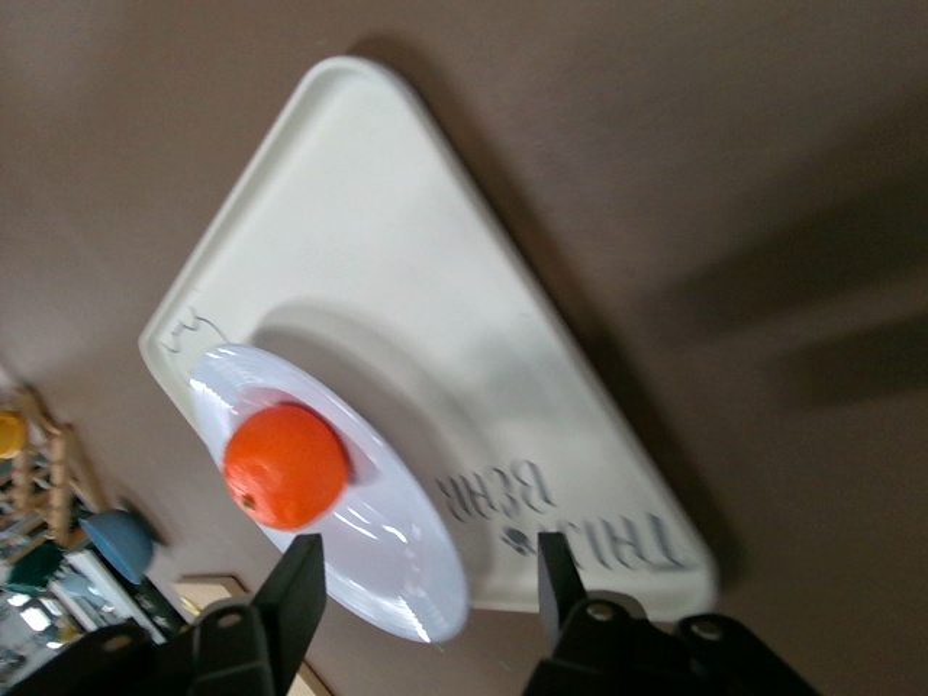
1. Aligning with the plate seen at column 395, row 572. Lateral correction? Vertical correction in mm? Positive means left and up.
35, -108
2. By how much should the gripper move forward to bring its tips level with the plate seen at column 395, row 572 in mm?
191
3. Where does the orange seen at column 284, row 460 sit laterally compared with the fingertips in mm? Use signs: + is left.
89
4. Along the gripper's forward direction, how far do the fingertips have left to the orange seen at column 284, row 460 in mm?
145
